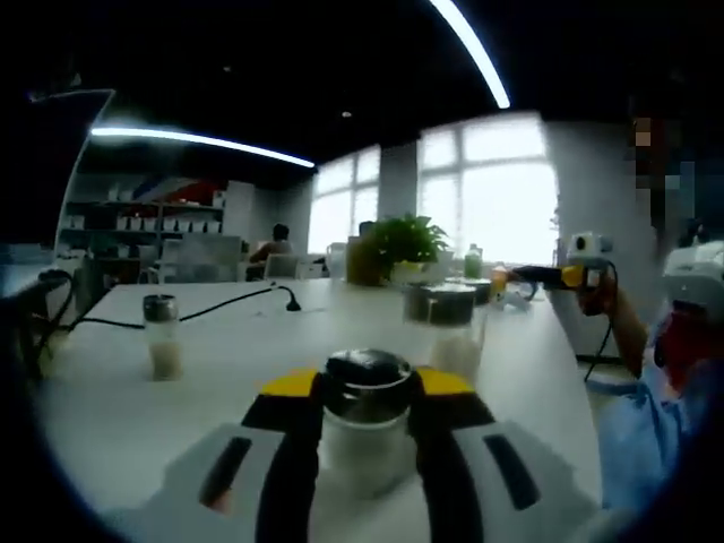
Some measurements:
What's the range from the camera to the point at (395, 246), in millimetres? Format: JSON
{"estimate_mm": 1084}
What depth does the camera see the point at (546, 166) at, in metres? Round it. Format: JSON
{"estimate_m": 1.81}
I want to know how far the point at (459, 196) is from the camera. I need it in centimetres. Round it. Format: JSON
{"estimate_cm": 257}
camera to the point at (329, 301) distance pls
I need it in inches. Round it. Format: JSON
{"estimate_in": 29}
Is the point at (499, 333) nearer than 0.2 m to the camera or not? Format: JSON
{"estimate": false}
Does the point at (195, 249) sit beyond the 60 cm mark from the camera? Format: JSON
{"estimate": true}
